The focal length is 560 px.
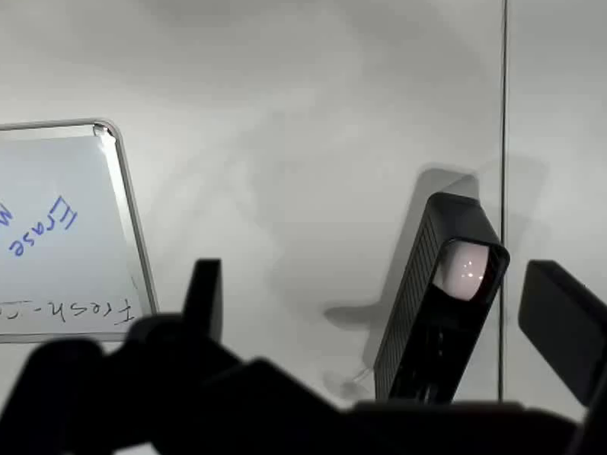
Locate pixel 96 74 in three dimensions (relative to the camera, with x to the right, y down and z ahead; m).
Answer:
(-0.210, -0.155, 0.552)

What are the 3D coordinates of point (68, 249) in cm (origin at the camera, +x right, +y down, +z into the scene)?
(-28.0, 2.6, 64.8)

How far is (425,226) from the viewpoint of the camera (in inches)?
23.20

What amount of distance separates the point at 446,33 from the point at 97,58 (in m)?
0.341

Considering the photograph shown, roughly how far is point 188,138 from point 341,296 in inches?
10.20

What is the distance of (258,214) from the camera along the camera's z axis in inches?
24.56

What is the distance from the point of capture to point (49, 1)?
0.519m

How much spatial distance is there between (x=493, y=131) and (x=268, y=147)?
0.228 meters

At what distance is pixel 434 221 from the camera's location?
55.6 cm

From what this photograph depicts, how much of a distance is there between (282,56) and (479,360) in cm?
43.8

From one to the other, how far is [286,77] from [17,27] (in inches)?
10.66

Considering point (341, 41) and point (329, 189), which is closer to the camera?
point (341, 41)

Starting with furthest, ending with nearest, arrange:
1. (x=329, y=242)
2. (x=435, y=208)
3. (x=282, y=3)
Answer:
(x=329, y=242), (x=435, y=208), (x=282, y=3)

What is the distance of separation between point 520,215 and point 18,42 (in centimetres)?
54.9

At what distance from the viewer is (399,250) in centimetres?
64.4

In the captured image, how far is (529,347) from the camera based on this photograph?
69.6 centimetres

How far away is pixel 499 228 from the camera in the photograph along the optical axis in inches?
24.56

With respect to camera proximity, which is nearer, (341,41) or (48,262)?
(341,41)

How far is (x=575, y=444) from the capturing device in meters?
0.080

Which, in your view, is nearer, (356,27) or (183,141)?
(356,27)

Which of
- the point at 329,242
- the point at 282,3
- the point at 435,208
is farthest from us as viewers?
the point at 329,242

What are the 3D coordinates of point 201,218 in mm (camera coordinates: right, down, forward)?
(-116, -10, 628)

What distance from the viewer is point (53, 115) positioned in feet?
1.875
